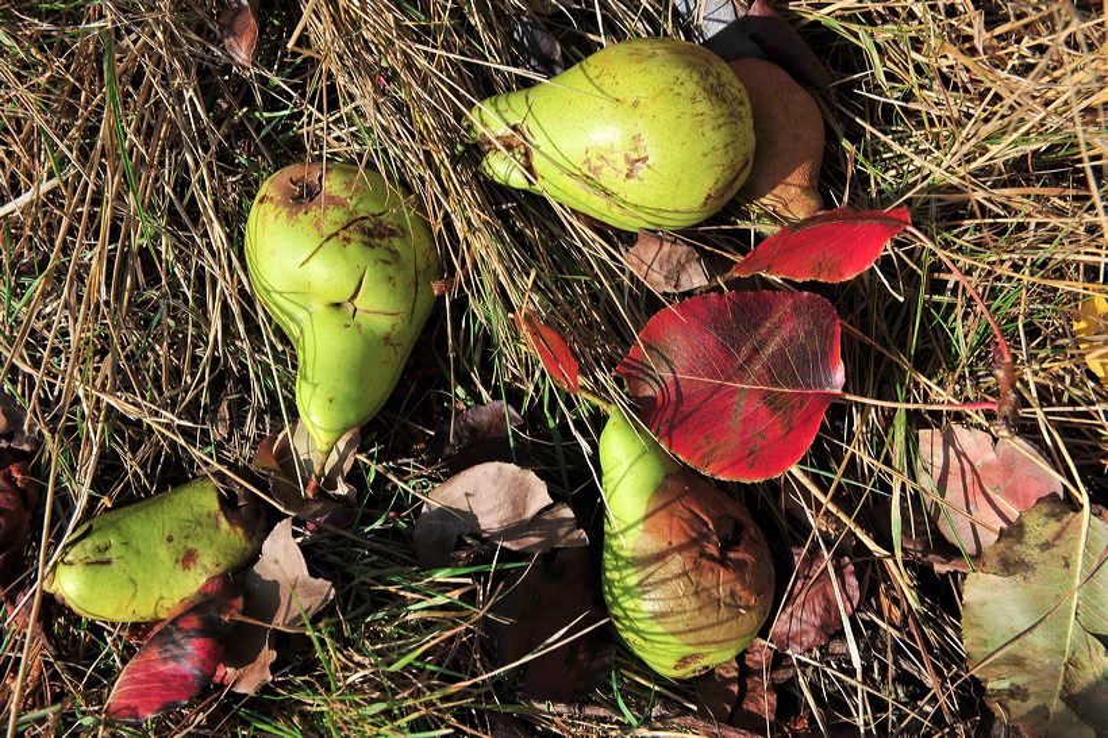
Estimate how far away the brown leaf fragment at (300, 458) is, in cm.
53.3
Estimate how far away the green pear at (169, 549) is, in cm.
51.1
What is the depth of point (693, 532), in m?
0.50
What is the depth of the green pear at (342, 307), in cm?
50.5
